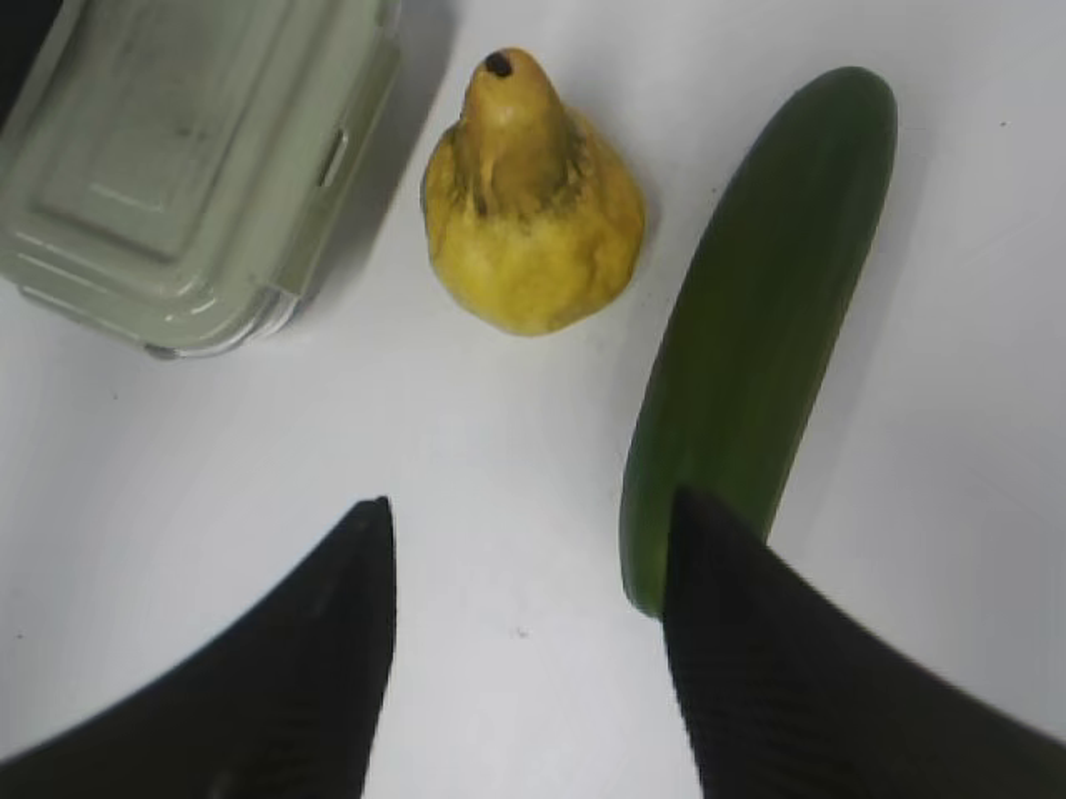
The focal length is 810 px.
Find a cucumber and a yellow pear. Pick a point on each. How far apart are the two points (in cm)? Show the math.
Cucumber: at (767, 318), depth ~ 23.6 cm
Yellow pear: at (533, 218), depth ~ 22.7 cm
Gap in the image plane ~ 7.3 cm
Depth gap = 23.6 - 22.7 = 0.9 cm
Distance = sqrt(gap in the image plane**2 + depth gap**2) = sqrt(7.3**2 + 0.9**2) = 7.4 cm
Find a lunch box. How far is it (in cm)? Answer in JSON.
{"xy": [185, 150], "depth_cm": 25.1}
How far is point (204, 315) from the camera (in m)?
0.24
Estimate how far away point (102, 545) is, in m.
0.30
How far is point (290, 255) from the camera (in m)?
0.25
